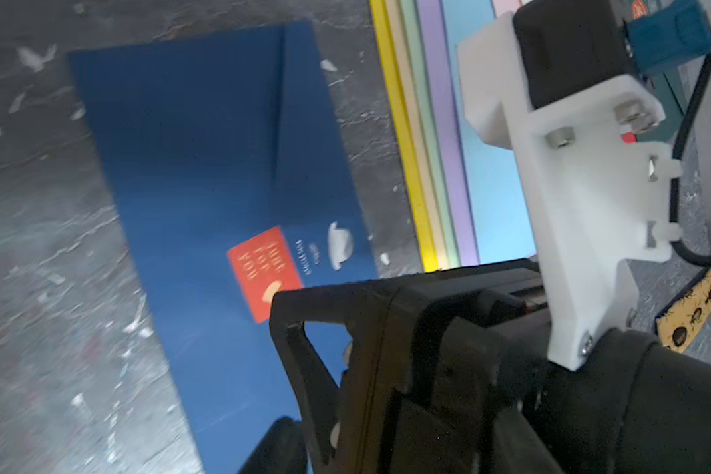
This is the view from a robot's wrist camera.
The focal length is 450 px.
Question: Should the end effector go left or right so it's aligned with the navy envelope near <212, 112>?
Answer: left

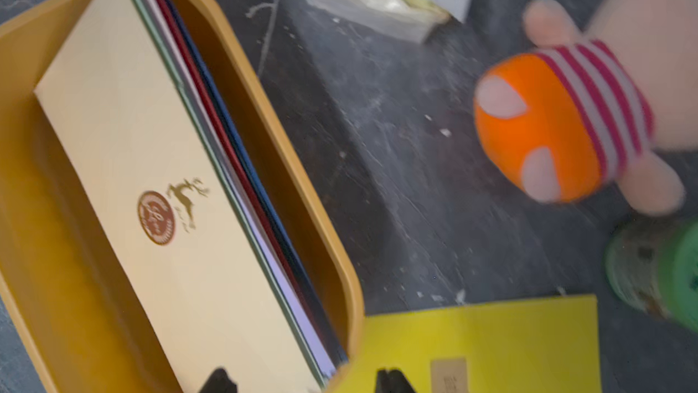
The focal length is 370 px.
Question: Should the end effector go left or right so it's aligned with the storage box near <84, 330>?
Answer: left

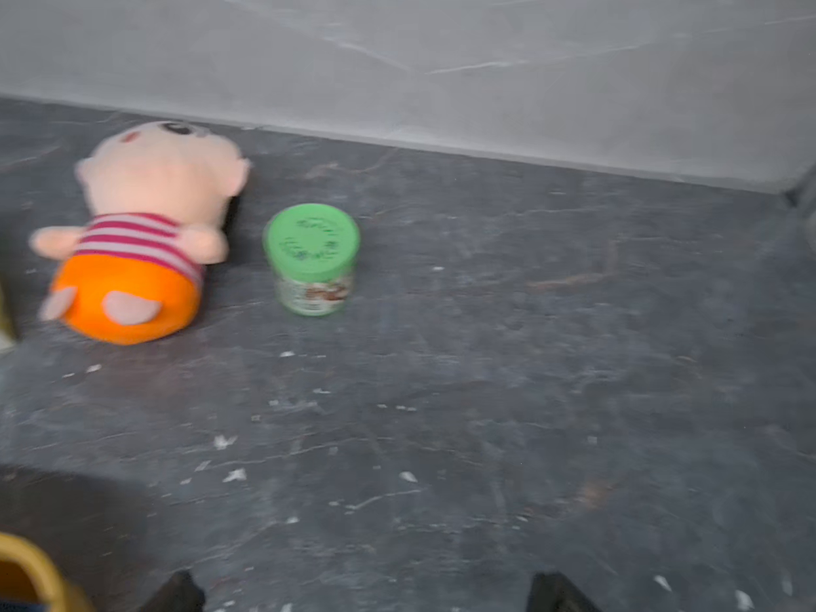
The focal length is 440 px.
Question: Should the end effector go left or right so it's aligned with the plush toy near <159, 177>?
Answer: left

